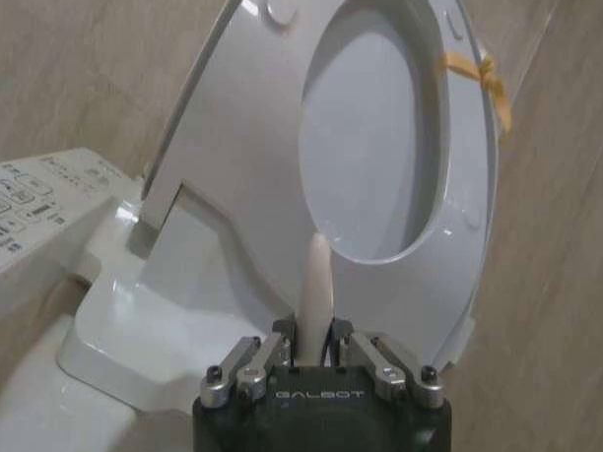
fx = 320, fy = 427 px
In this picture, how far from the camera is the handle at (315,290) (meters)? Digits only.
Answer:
0.174
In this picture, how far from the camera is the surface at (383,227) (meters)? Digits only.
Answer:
0.455
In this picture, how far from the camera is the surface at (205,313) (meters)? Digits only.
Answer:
0.348
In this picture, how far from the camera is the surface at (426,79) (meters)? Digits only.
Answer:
0.471
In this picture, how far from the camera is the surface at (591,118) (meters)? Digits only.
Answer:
0.683
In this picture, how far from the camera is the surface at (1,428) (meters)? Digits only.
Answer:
0.202
